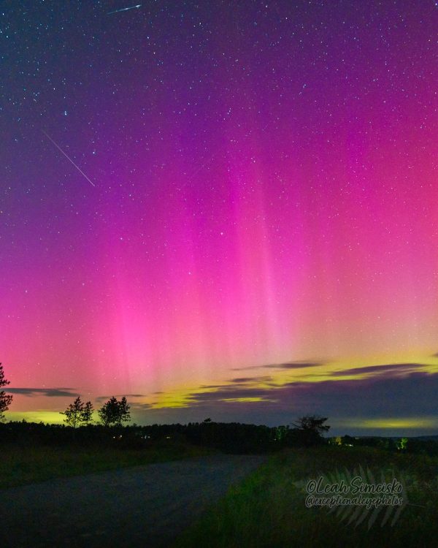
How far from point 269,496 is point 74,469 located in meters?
12.5

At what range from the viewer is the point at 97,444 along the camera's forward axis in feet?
132

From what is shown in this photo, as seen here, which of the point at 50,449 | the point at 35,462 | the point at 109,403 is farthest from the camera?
the point at 109,403

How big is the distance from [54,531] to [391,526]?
17.8 feet

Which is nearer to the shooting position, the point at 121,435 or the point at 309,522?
the point at 309,522

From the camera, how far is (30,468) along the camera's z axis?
19.6 meters

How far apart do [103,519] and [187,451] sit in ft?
95.1

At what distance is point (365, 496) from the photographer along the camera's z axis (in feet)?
31.2

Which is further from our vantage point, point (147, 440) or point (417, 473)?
point (147, 440)

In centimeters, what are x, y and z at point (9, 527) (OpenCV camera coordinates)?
(-361, 435, 887)

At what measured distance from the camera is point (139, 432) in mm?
52000

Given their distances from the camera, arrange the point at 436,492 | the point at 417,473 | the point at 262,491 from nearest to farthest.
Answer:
the point at 436,492, the point at 262,491, the point at 417,473

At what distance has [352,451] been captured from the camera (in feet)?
99.4

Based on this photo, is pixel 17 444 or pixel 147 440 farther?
pixel 147 440

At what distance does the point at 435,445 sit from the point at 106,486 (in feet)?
136

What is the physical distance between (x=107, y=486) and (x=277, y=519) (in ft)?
27.2

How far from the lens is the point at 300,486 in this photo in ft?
37.0

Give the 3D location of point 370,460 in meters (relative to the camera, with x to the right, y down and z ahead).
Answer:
(6.18, 7.61, 21.02)

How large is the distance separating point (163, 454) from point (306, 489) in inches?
938

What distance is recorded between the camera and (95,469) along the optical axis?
21.5 meters

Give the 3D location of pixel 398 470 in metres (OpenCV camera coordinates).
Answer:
(4.70, 5.14, 13.45)

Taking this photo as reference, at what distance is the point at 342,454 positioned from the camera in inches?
1026

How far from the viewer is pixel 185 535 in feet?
25.6
